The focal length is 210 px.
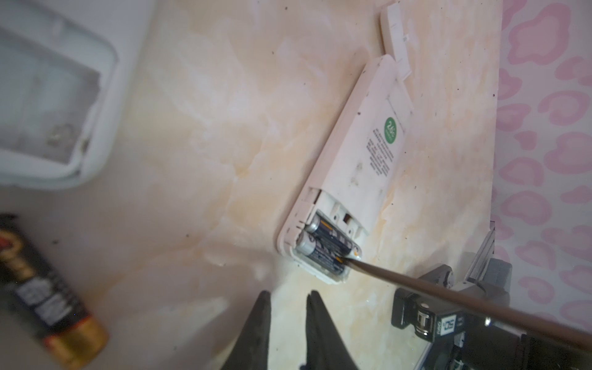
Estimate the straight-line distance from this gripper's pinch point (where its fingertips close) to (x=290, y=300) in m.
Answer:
0.021

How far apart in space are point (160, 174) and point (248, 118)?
0.131 ft

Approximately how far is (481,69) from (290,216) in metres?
0.401

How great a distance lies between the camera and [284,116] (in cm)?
10.1

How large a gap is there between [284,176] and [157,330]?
7.6 centimetres

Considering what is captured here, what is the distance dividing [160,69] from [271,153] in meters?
0.050

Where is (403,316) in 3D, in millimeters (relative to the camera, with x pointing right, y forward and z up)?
(104, 186, -110)

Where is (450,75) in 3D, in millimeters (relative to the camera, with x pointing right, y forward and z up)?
(184, 234, 116)

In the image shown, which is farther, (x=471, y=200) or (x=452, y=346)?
(x=471, y=200)

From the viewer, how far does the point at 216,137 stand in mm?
82

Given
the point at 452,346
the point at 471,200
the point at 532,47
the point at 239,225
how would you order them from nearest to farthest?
the point at 239,225
the point at 452,346
the point at 471,200
the point at 532,47

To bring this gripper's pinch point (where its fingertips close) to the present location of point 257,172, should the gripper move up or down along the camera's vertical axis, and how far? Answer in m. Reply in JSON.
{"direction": "up", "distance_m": 0.056}

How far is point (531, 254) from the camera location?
46.1 cm

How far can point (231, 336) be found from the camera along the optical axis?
0.093m

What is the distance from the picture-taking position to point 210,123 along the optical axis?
0.080 m

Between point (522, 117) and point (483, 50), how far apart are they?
225mm

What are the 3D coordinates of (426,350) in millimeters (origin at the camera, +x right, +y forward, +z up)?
(175, 260, -195)

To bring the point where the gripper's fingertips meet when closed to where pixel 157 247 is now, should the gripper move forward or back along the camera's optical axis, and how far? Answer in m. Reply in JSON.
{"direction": "back", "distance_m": 0.021}

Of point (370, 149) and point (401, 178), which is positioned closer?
point (370, 149)

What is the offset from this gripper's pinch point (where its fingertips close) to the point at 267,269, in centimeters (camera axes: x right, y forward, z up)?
(-0.9, 0.8, 1.2)

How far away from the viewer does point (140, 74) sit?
0.066 m

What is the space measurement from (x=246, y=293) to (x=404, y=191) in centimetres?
16.0

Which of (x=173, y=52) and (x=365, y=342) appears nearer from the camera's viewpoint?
(x=173, y=52)

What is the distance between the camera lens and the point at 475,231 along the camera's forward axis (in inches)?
14.65

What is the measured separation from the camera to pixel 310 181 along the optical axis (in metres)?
0.109

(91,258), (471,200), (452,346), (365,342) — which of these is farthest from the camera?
(471,200)

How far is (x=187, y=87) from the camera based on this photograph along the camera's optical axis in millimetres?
75
